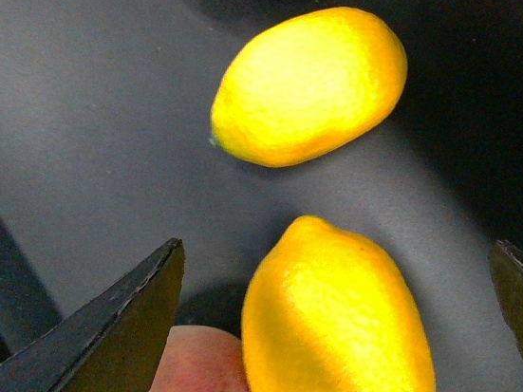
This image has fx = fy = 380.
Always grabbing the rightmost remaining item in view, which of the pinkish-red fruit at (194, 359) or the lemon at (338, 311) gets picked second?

the pinkish-red fruit

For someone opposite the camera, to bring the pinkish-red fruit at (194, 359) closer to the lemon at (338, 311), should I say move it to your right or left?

left

